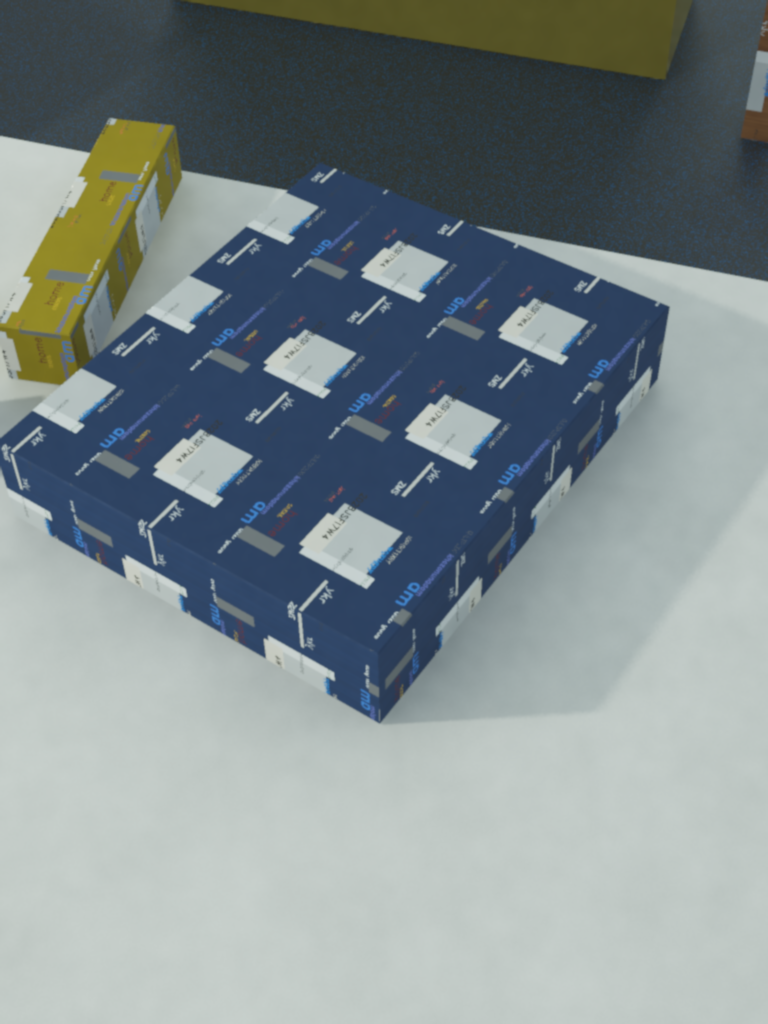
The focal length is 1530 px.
Looking through the camera, pixel <432, 210> is about 0.85 m away.
The depth gap between pixel <431, 493> and the farther pixel <511, 23> is 1.76 m.
The box at pixel <91, 253> has a depth from the camera of 0.85 m.
Of pixel <90, 544> and pixel <320, 182>, the camera is farther from pixel <320, 182>.
